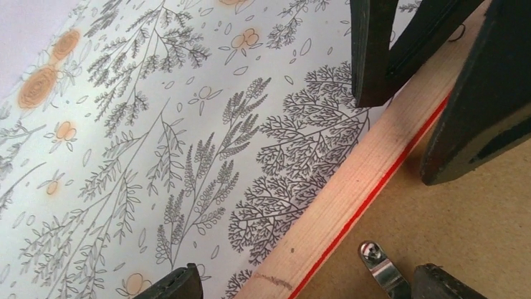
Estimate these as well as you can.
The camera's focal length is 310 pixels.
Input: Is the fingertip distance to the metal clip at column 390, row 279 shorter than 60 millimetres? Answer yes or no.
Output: yes
